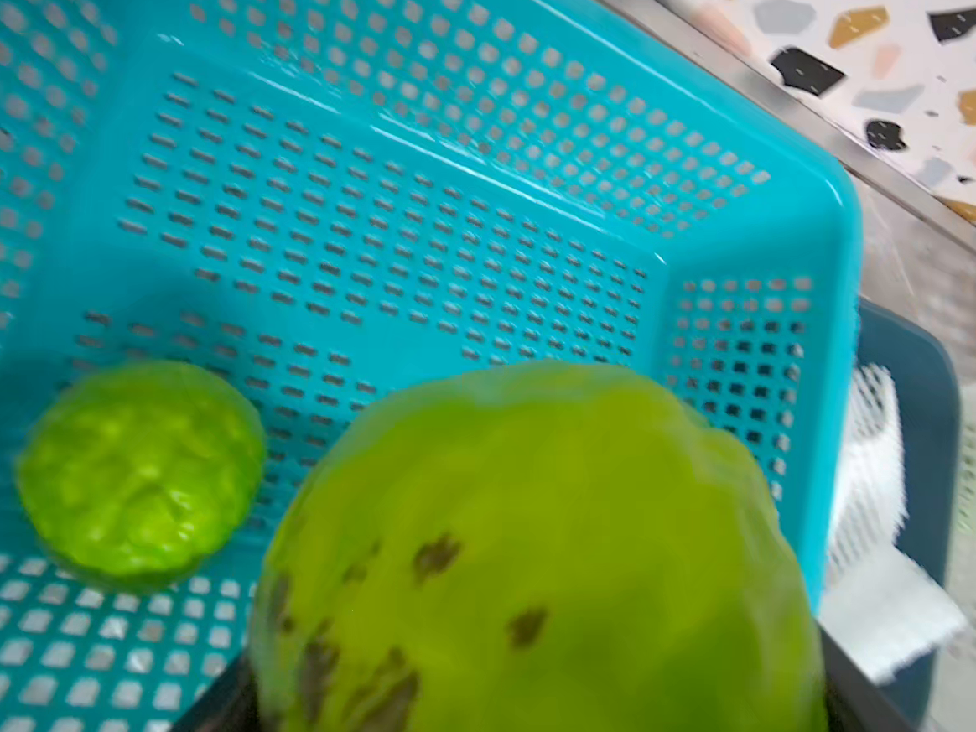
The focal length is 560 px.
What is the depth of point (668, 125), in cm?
24.1
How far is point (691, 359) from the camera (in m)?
0.310
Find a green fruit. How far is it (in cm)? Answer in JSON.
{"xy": [139, 470], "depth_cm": 17.1}
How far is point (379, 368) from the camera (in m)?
0.263
